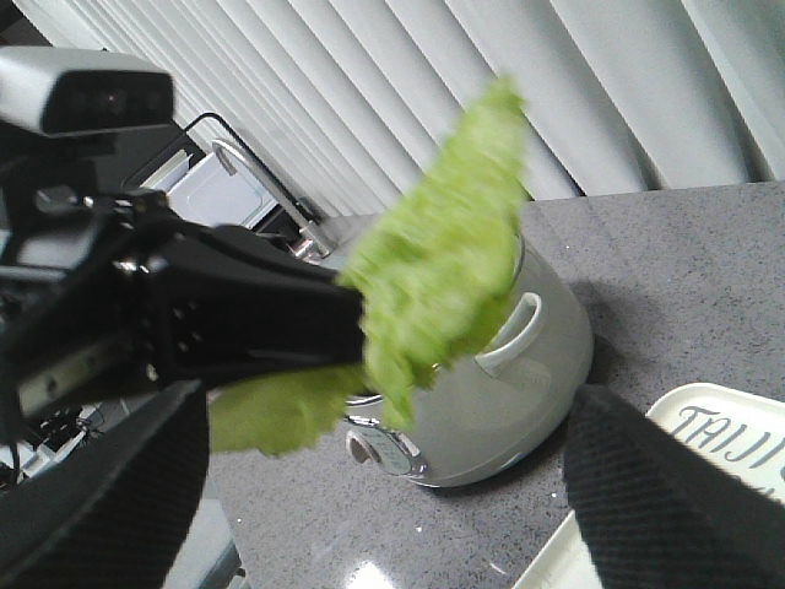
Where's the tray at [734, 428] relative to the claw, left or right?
Right.
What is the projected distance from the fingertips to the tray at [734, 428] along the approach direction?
0.25 metres.
